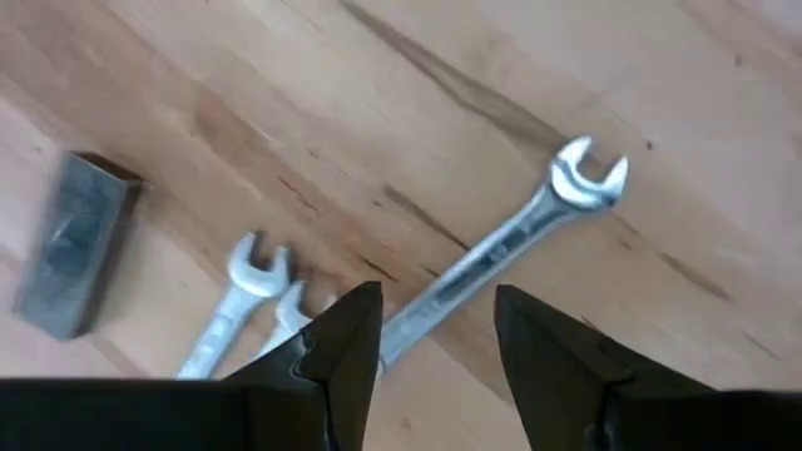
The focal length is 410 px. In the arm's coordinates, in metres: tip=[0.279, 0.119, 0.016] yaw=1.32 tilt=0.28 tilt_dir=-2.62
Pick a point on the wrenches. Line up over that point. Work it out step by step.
Wrenches: at (503, 244)
Spot straight below the gripper: (449, 272)
Offset right in the image: about 0.016 m
Offset up in the image: about 0.009 m
Image right, in the arm's axes = (cos(yaw), sin(yaw)) = (cos(1.32), sin(1.32)) = (0.248, 0.969)
Image up, in the arm's axes = (-sin(yaw), cos(yaw)) = (-0.969, 0.248)
Move = offset right * image right + offset up * image up = 0.016 * (0.248, 0.969) + 0.009 * (-0.969, 0.248) = (-0.005, 0.018) m
Target = tip + move = (0.279, 0.119) + (-0.005, 0.018) = (0.274, 0.137) m
Distance to move = sqrt((-0.005)^2 + 0.018^2) = 0.019 m
Lined up before moving (within 0.02 m)? 0.019 < 0.02, so yes
